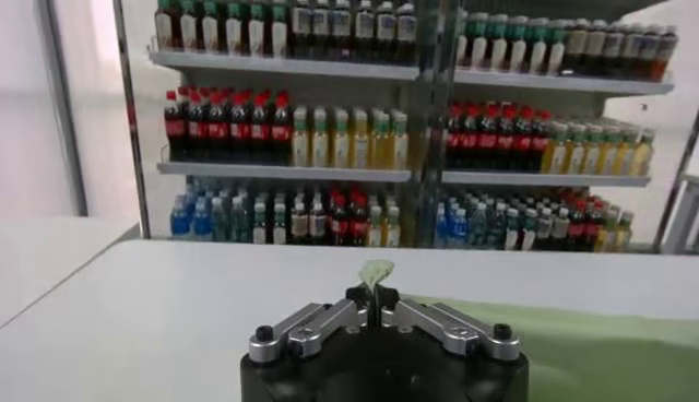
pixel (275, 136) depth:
126.8 centimeters.
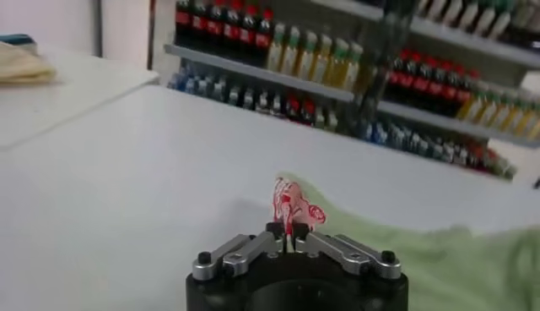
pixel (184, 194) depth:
28.6 centimeters.
